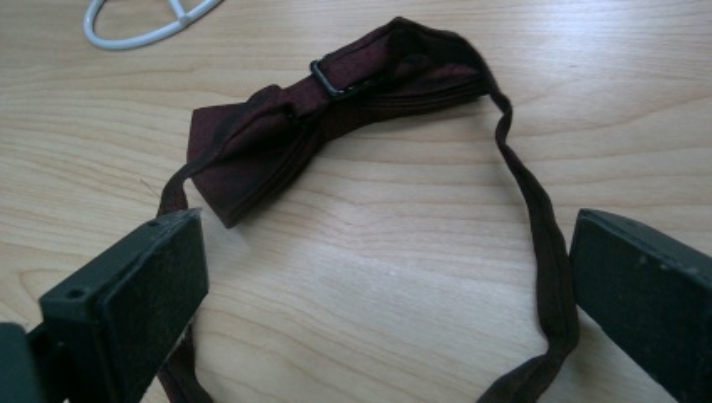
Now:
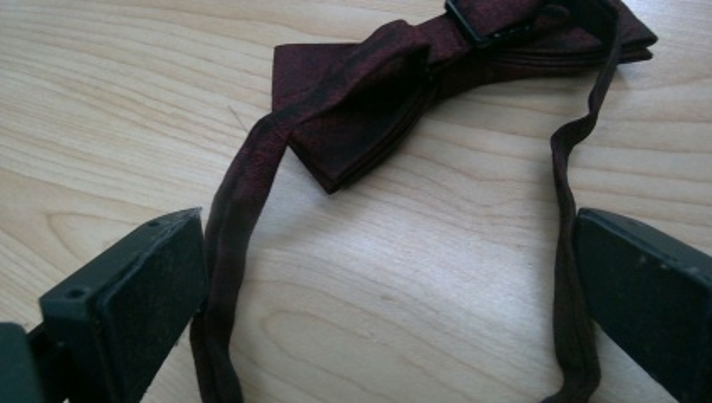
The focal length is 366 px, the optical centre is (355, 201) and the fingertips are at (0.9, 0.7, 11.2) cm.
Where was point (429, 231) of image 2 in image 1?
[315, 253]
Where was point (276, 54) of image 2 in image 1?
[193, 116]
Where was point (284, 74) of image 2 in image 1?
[199, 132]
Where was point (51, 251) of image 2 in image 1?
[20, 303]
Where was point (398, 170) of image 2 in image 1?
[293, 204]
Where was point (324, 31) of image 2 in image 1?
[245, 92]
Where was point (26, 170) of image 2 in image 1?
[5, 238]
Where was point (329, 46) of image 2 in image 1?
[235, 106]
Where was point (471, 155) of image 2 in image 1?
[352, 184]
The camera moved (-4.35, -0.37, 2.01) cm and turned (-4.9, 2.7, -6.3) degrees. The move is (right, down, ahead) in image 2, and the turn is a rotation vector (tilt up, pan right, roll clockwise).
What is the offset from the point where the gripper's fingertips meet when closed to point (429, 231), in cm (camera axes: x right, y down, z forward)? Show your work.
Same point in image 1: (315, 253)
Lens distortion: small
Without the rotation = (315, 253) rotated by (4.9, -2.7, 6.3) degrees = (294, 216)
Shift in x = 294 - 429 = -135 px
Pixels from centre = 294 - 355 = -61 px
Depth = (focal length * move right - pixels from centre * move ahead) / shift = (366 * (-4.35) - (-61) * 2.01) / (-135) = (-1592.1 - (-122.61)) / (-135) = -1469.49 / (-135) = 10.9 cm
Right of the camera = (x - centre x) * depth / focal length = (429 - 355) * 10.9 / 366 = 2.2 cm
Down from the camera = (y - centre y) * depth / focal length = (231 - 201) * 10.9 / 366 = 0.9 cm
Offset = (right, down, depth) - fingertips = (2.2, 0.9, 10.9) - (0.9, 0.7, 11.2) = (1.3, 0.2, -0.3) cm
Would the fingertips close on that exact spot? yes
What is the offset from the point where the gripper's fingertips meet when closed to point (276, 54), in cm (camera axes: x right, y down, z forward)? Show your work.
Same point in image 1: (193, 116)
Lens distortion: small
Without the rotation = (193, 116) rotated by (4.9, -2.7, 6.3) degrees = (180, 61)
Shift in x = 180 - 276 = -96 px
Pixels from centre = 180 - 355 = -175 px
Depth = (focal length * move right - pixels from centre * move ahead) / shift = (366 * (-4.35) - (-175) * 2.01) / (-96) = (-1592.1 - (-351.75)) / (-96) = -1240.35 / (-96) = 12.9 cm
Right of the camera = (x - centre x) * depth / focal length = (276 - 355) * 12.9 / 366 = -2.8 cm
Down from the camera = (y - centre y) * depth / focal length = (54 - 201) * 12.9 / 366 = -5.2 cm
Offset = (right, down, depth) - fingertips = (-2.8, -5.2, 12.9) - (0.9, 0.7, 11.2) = (-3.7, -5.9, 1.7) cm
Would the fingertips close on that exact spot? no
